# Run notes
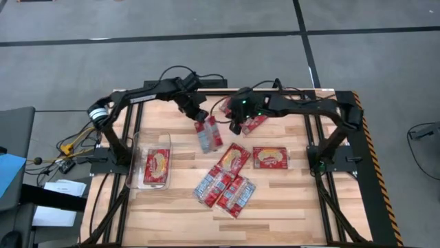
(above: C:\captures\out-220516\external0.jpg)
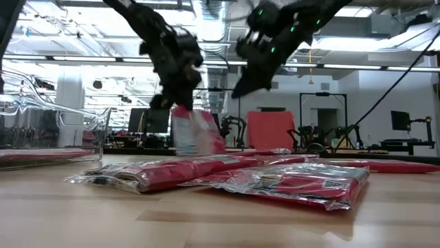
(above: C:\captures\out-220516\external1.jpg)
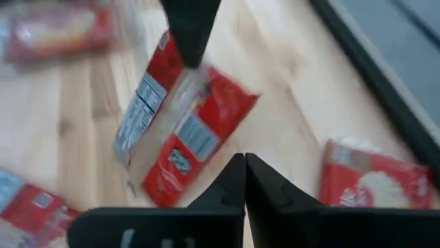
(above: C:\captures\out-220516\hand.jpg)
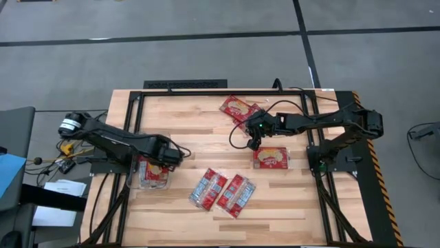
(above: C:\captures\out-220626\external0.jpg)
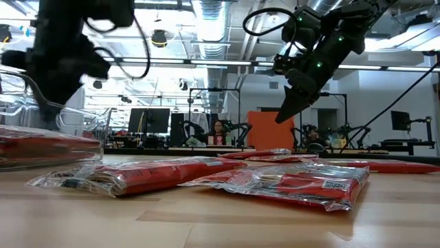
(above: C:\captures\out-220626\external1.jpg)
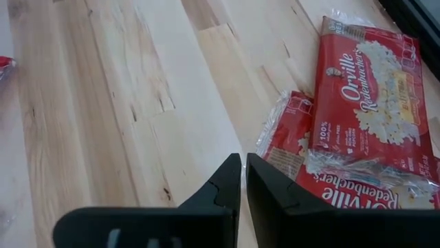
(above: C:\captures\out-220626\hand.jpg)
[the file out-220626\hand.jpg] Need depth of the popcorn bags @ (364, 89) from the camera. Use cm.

~20.5 cm

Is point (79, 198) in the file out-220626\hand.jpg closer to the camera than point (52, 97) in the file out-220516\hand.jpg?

yes

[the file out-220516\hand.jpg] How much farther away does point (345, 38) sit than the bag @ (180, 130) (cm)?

~13.3 cm

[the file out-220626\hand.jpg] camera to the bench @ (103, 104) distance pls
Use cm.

~20.5 cm

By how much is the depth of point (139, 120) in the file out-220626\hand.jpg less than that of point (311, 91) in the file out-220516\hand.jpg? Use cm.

9.5 cm

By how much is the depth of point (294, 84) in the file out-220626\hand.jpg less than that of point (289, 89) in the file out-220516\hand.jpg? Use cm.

7.5 cm

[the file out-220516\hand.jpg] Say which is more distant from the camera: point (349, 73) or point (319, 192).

point (349, 73)

